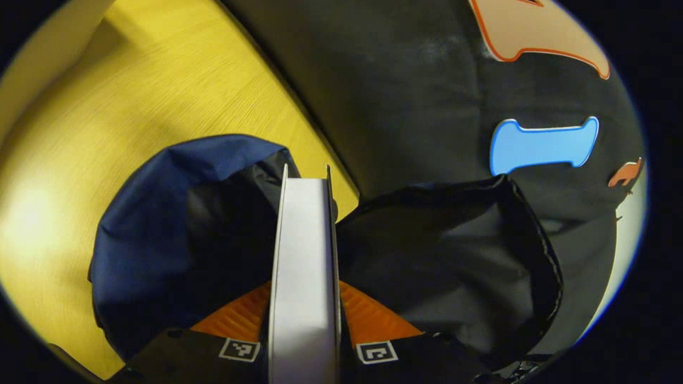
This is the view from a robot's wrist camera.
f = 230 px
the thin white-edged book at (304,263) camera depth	116mm
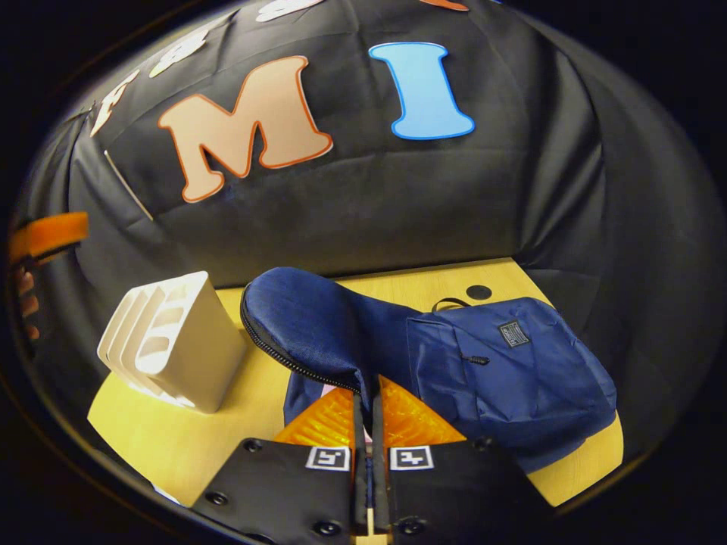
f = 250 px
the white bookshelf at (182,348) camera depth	284mm
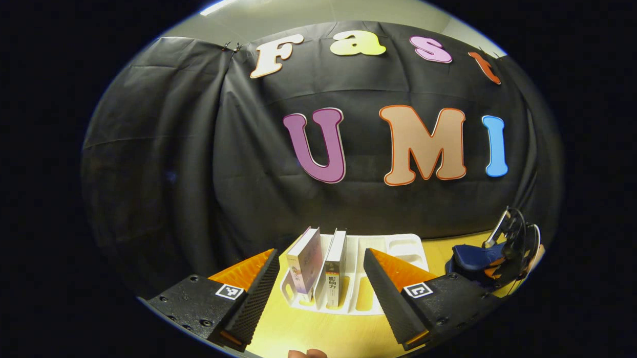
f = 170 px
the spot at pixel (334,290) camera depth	283mm
